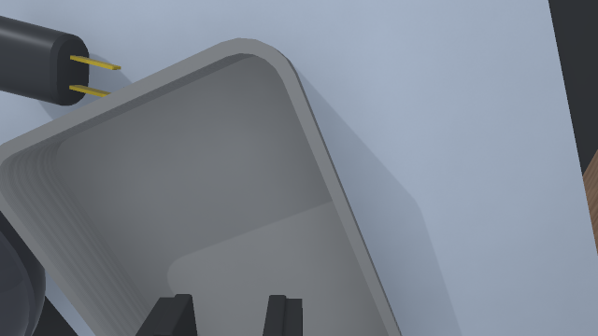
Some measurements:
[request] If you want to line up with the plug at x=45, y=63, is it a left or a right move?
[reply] The plug at x=45, y=63? left.
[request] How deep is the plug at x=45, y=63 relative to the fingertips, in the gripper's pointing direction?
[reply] Roughly 36 mm.
